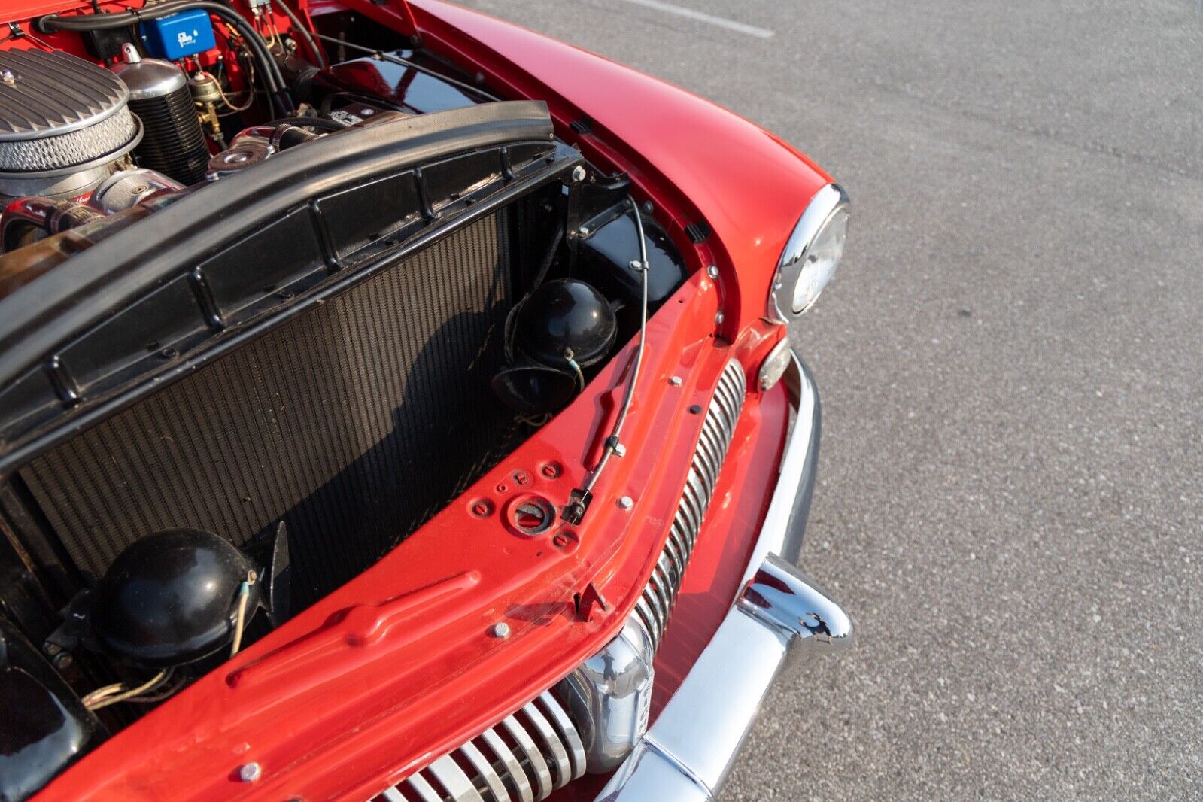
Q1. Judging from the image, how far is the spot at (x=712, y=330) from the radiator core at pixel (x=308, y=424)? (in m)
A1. 0.46

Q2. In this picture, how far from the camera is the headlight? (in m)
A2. 1.33

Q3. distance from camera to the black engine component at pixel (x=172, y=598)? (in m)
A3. 0.85

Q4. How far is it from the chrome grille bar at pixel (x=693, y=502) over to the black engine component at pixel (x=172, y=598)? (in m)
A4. 0.53

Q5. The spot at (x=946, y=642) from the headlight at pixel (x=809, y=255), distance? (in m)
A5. 0.58

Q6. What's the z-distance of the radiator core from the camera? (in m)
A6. 1.07

